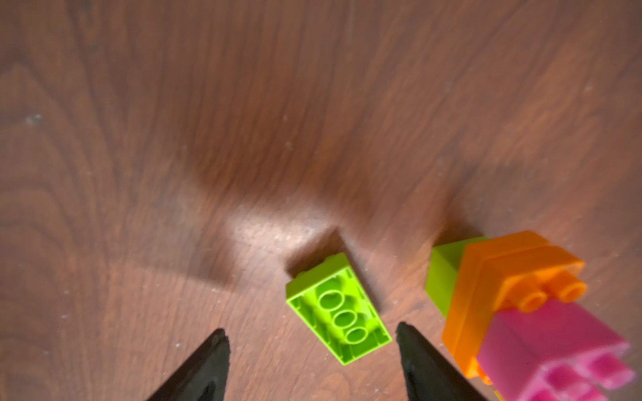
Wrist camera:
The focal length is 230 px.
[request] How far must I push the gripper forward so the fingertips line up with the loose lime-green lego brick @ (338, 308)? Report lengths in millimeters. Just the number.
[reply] 21
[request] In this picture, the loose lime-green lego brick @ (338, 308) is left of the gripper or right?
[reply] right
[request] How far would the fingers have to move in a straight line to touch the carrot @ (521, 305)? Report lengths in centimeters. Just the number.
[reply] 7.7
